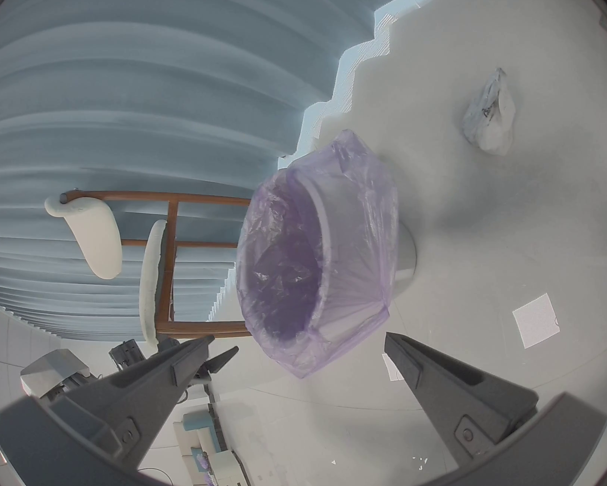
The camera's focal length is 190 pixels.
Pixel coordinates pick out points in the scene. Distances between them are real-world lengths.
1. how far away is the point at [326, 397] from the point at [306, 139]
79.9 centimetres
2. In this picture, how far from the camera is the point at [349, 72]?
44.9 centimetres
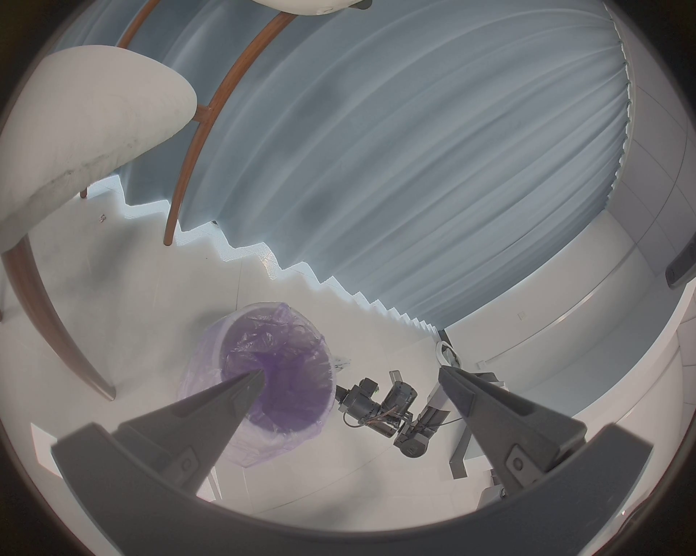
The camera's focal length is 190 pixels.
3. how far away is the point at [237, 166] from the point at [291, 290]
48.5 centimetres
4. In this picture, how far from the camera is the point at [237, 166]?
43.1 centimetres
